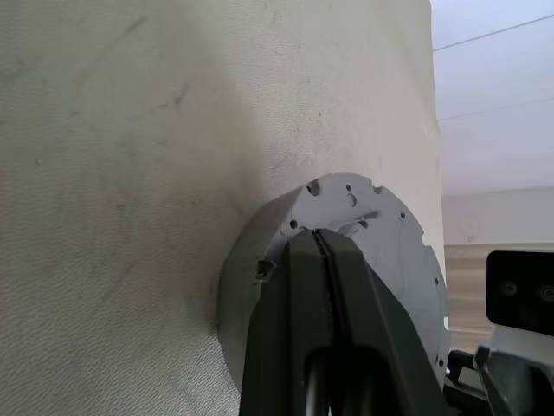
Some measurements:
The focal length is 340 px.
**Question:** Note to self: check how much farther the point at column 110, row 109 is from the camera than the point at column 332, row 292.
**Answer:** 20 mm

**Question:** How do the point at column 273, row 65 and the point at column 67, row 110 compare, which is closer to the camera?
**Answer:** The point at column 67, row 110

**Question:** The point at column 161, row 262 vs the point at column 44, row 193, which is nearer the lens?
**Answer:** The point at column 44, row 193

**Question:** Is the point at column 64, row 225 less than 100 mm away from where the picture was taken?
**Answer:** Yes

